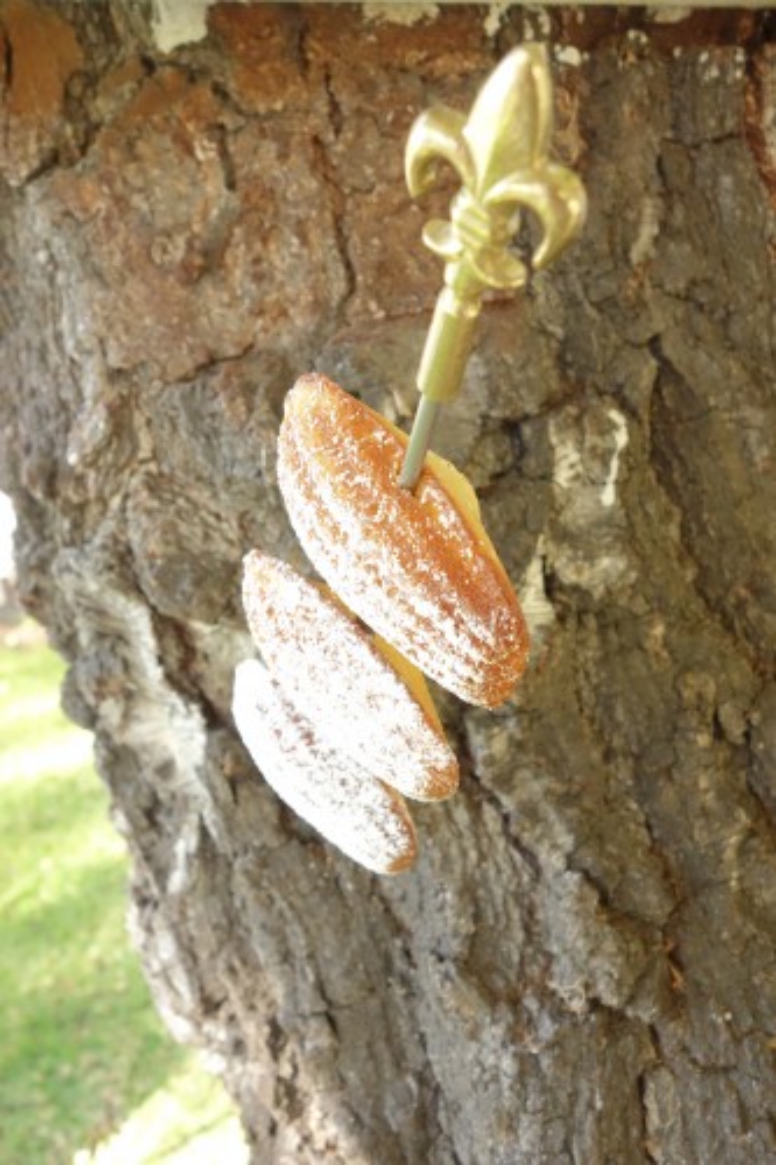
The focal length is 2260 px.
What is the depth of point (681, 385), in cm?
59.6
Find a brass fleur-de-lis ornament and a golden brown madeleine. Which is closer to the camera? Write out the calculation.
Brass fleur-de-lis ornament: pixel (488, 213), depth ≈ 41.0 cm
Golden brown madeleine: pixel (399, 544), depth ≈ 47.9 cm
Comparison: 41.0 < 47.9
Closer: brass fleur-de-lis ornament
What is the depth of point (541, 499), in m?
0.587
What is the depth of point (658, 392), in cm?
59.5
